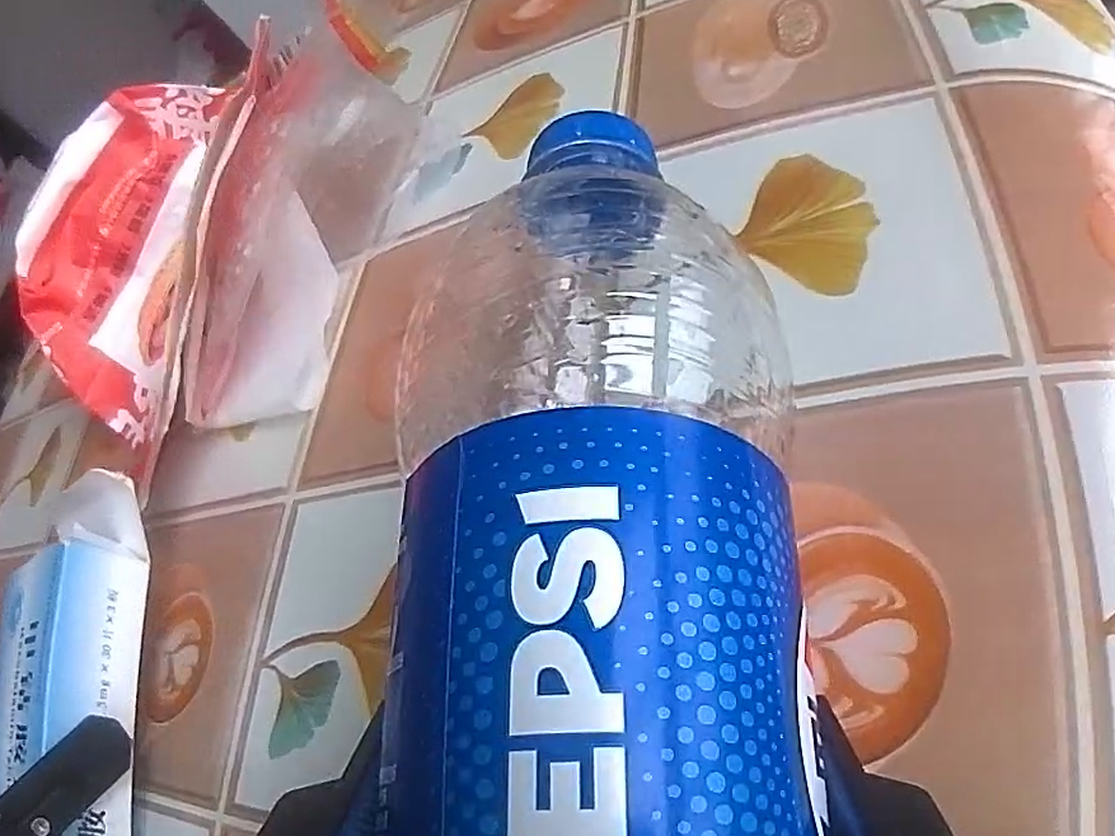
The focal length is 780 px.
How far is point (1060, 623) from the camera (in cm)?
11.4
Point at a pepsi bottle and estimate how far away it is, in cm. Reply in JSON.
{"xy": [593, 709], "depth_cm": 7.7}
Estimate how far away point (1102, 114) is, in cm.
15.4
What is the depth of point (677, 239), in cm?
10.9
